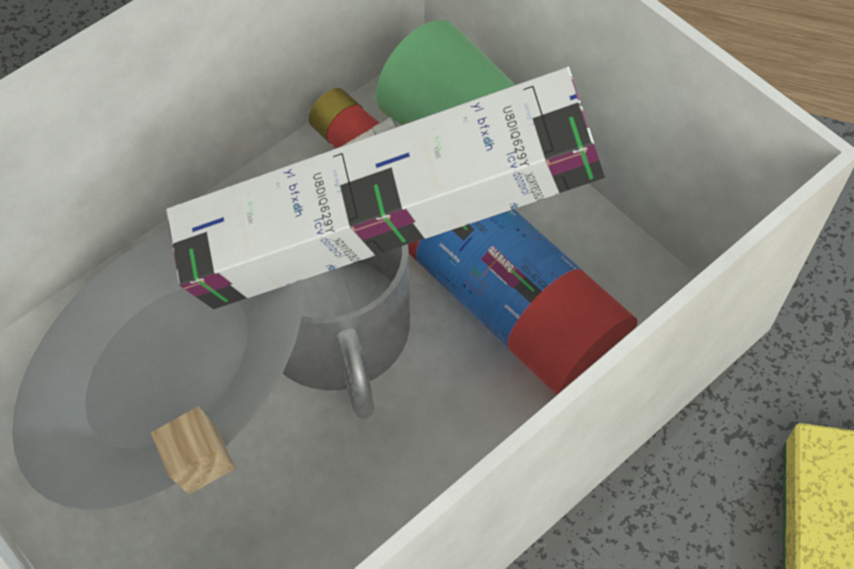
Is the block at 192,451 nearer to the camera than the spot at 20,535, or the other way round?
The block at 192,451
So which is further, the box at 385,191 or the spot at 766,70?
The spot at 766,70
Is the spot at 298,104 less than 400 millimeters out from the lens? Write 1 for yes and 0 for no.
0
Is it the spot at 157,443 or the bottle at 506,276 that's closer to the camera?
The spot at 157,443
